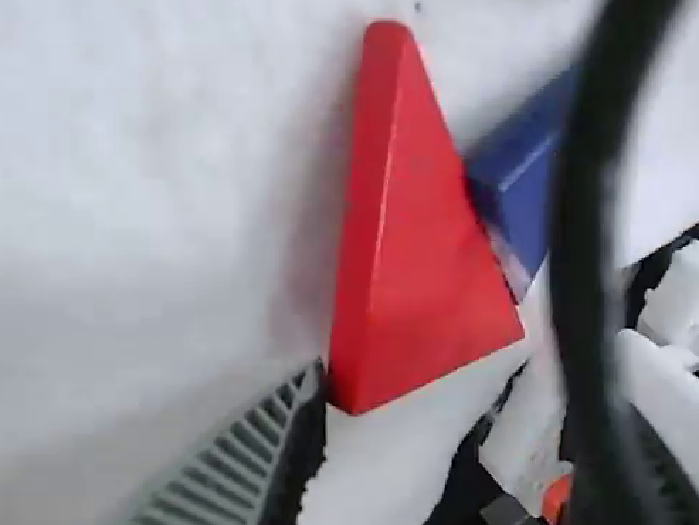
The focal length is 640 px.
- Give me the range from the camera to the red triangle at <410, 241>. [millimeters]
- About 112 millimeters from the camera.
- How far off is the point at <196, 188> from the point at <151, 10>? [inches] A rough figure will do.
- Around 1 inch.
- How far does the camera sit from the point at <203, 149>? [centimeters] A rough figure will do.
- Maybe 10 centimeters.
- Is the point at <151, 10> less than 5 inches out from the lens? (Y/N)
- Y.
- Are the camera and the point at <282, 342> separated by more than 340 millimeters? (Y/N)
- N.
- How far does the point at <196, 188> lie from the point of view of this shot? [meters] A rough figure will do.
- Its depth is about 0.11 meters.
